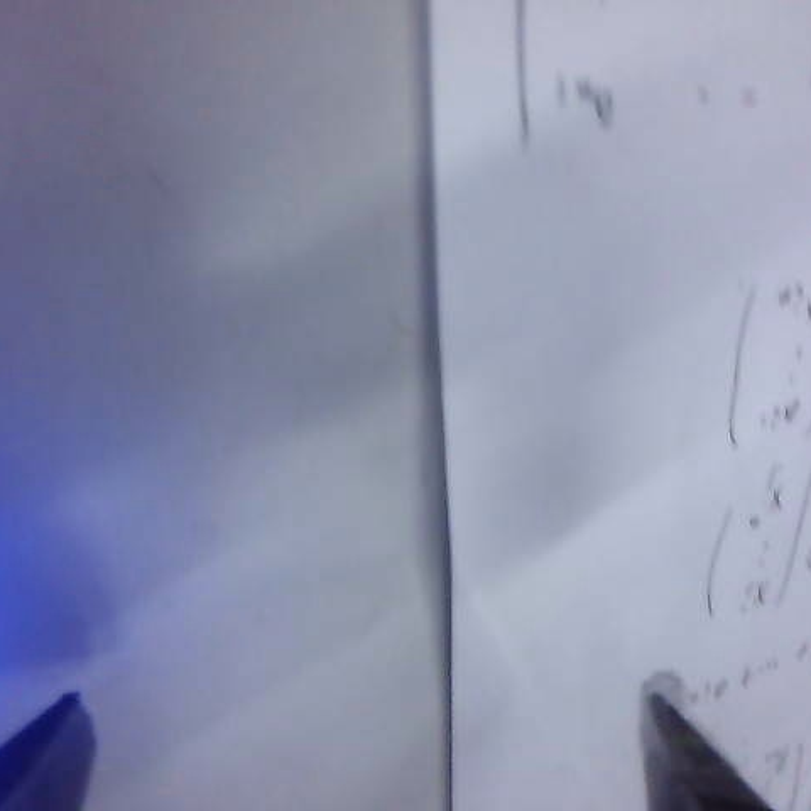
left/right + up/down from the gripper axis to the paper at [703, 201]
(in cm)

4.7 centimetres to the right and 4.8 centimetres up

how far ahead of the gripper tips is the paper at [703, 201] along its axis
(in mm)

51 millimetres

